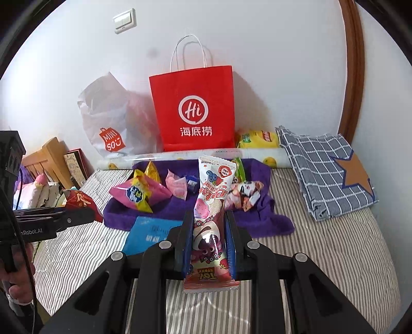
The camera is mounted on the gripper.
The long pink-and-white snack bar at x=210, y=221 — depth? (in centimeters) Looks like 11 cm.
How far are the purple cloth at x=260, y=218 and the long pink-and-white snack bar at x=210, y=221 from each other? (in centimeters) The distance is about 19 cm.
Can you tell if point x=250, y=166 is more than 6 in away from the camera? yes
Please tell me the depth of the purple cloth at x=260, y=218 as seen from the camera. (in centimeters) Estimated at 26 cm.
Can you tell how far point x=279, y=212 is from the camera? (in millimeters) That's 305 mm.
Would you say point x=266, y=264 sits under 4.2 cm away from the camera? no
